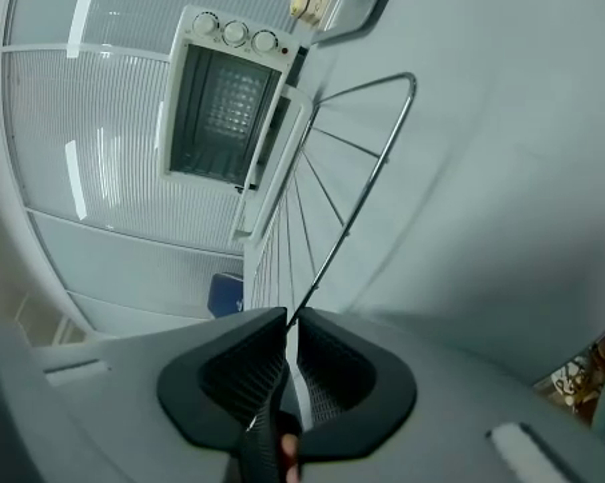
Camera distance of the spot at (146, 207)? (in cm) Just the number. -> 98.0
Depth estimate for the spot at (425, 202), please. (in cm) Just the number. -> 8.8
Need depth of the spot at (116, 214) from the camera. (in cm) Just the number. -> 95.6
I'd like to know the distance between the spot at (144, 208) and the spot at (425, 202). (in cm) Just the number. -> 133.8
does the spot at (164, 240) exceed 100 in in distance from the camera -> no
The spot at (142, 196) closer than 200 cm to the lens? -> yes
